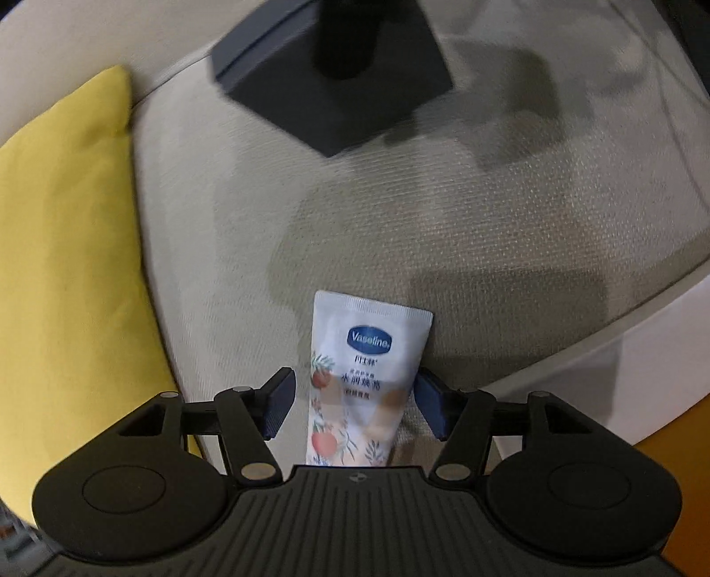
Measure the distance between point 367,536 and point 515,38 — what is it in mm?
182

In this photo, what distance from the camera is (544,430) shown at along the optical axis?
2.65 inches

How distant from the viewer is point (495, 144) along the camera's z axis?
0.386ft

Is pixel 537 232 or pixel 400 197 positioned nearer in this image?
pixel 537 232

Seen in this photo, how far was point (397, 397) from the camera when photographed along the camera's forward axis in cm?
13.7

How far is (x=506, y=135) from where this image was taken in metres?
0.115

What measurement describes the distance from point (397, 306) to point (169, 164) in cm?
19.5

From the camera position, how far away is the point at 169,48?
164mm

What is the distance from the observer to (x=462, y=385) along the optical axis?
0.454 feet

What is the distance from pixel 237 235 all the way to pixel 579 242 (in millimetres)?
173

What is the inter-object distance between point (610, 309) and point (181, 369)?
26.9 centimetres

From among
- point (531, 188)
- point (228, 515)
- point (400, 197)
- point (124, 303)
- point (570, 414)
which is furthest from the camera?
point (124, 303)

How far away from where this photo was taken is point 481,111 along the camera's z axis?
117 millimetres

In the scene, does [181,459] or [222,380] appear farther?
[222,380]

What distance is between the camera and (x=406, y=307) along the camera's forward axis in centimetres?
13.5

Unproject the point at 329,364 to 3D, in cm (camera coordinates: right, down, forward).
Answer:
(-1.1, 3.0, 14.4)

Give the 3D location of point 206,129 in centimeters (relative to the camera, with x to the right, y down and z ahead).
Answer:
(-9.9, -11.2, 18.2)

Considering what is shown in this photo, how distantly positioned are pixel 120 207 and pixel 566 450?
0.307 meters

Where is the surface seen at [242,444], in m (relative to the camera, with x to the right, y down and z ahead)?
(-0.027, 0.035, 0.069)

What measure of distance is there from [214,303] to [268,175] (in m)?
0.085

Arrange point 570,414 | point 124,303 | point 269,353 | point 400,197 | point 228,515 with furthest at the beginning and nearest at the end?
point 124,303
point 269,353
point 400,197
point 570,414
point 228,515

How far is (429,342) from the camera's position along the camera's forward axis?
14.1 centimetres

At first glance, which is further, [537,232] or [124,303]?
[124,303]
